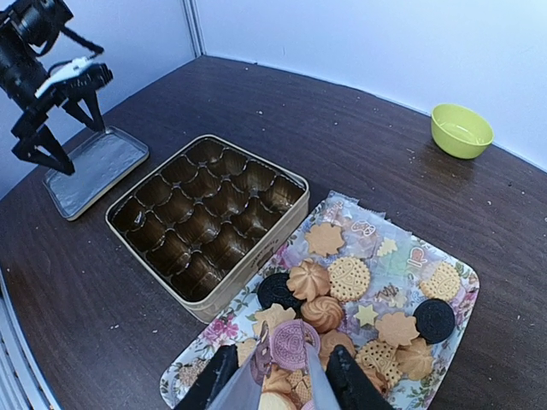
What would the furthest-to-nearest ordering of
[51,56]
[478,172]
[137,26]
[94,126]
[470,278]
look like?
[137,26], [51,56], [478,172], [94,126], [470,278]

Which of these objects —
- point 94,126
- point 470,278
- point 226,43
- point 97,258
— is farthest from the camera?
point 226,43

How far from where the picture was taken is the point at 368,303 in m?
0.266

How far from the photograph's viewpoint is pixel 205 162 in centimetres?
37.6

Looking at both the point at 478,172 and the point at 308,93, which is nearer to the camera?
the point at 478,172

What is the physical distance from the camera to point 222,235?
321mm

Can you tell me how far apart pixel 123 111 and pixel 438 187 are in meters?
0.646

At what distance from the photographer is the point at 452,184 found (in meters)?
0.370

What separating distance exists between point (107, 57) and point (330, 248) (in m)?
0.683

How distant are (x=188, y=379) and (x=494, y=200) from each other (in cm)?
45.3

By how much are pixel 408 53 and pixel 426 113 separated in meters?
0.122

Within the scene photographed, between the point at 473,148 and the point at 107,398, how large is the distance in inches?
22.17

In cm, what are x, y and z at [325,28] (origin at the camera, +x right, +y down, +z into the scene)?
(9.8, -36.1, 52.1)

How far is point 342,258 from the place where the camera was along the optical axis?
29.5 centimetres

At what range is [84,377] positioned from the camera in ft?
0.754

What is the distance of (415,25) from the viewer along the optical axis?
40.6cm

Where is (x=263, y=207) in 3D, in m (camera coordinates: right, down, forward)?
(-0.016, 0.006, 0.337)

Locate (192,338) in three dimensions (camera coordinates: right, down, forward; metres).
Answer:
(-0.086, 0.138, 0.264)

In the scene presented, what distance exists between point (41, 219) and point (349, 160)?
0.521 meters

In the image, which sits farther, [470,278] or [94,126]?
[94,126]

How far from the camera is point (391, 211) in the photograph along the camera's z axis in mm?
349

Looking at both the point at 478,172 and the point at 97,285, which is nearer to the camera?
the point at 97,285

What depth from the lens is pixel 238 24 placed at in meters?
0.641
